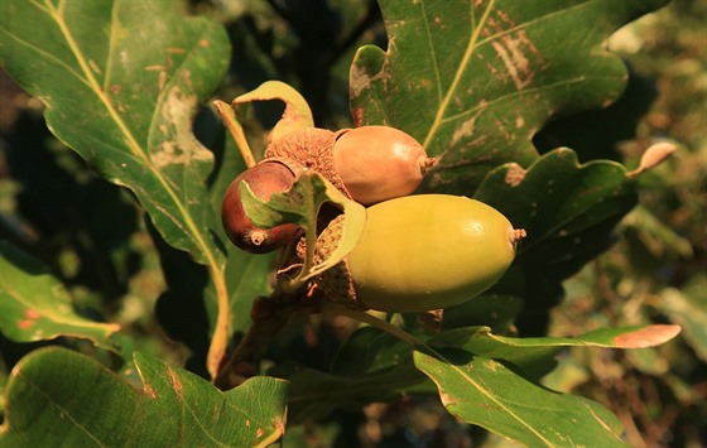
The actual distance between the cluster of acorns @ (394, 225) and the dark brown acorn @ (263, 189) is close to 2.3 centimeters.
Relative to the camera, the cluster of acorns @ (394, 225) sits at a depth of 20.6 centimeters.
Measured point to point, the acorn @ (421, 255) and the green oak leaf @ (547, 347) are 4.8 centimeters apart.
